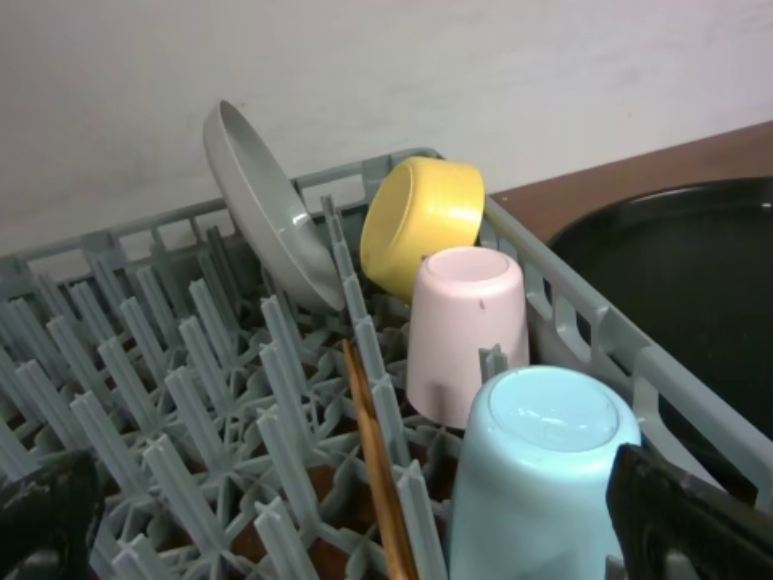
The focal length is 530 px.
Am I, at my fingertips, closer than 2.1 inches to the light blue cup located at (553, 421)? Reply YES or NO.

NO

would 10 inches of forward travel leave the gripper short of the pink cup located at (471, 295)
Reply YES or NO.

NO

For alignment with the yellow bowl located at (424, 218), what lateral step should the arm take, in inches? A rough figure will do.

2 to the right

How far does the pink cup located at (471, 295) sit to either side of the jaws, in inches? A rough figure will do.

2 to the right

